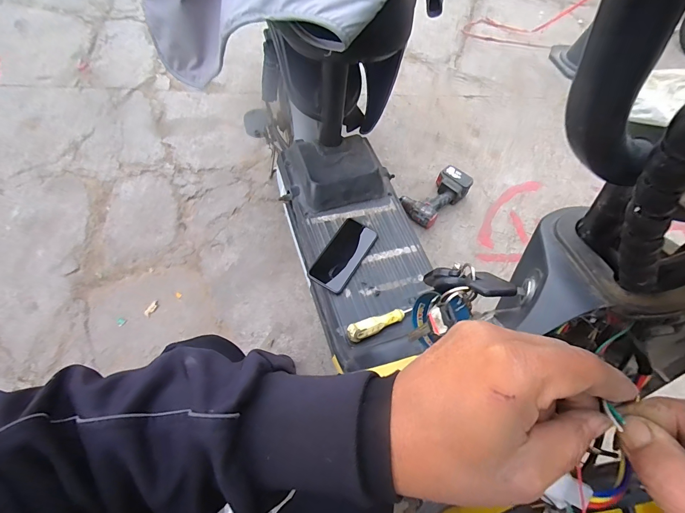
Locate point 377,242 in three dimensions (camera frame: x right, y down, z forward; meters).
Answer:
(0.074, -0.029, 0.705)

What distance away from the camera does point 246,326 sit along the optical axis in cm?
93.8

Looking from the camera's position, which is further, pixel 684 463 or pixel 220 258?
pixel 220 258

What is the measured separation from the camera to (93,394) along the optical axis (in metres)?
0.211

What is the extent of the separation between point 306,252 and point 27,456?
54.9 centimetres

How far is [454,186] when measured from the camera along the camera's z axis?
1.132 m

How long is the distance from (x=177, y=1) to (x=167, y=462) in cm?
57.6

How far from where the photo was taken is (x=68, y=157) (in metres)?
1.127

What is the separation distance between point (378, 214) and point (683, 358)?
1.779ft

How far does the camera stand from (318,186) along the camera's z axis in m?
0.720

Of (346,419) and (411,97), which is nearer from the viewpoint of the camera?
(346,419)

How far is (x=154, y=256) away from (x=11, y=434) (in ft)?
2.974

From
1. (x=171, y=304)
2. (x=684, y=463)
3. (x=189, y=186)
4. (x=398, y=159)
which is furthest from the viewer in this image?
(x=398, y=159)

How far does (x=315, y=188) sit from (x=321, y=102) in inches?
6.70

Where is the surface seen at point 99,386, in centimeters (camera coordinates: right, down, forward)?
(-16.0, 8.5, 22.1)

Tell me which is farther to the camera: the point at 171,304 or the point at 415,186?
the point at 415,186

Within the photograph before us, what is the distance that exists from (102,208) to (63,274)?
228mm

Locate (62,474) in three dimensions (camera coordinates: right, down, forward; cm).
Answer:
(-16.1, 12.6, 19.4)

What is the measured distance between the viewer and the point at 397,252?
700 millimetres

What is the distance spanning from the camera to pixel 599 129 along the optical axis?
129 mm

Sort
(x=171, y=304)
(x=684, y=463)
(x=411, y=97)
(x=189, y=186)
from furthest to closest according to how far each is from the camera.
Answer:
(x=411, y=97), (x=189, y=186), (x=171, y=304), (x=684, y=463)

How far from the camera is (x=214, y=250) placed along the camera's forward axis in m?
1.023

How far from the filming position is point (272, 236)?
1.064 metres
